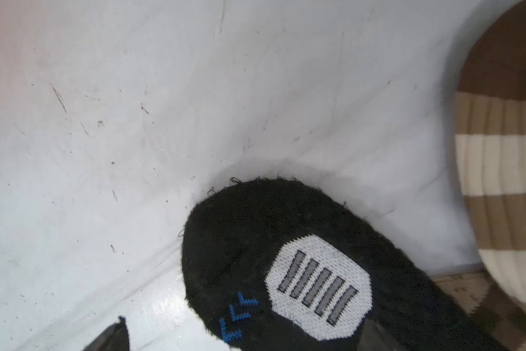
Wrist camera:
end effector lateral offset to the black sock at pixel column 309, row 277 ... right: 1.2 inches
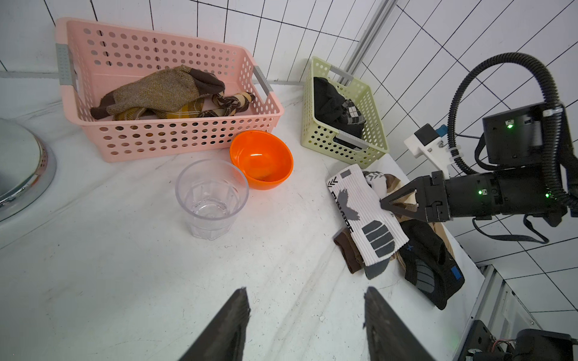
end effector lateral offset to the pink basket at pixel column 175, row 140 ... left: 7.8 inches
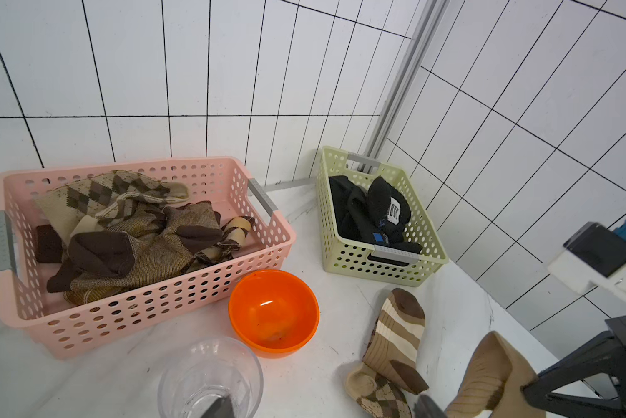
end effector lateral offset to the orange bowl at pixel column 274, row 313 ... left: 2.1 inches
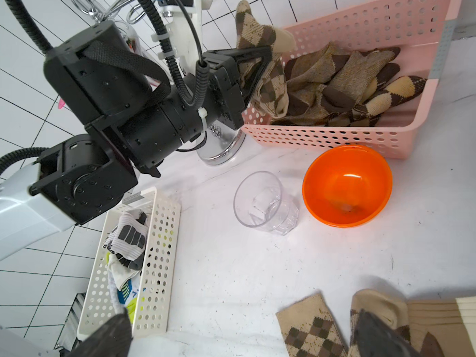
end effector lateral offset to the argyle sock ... right: 3.7 inches
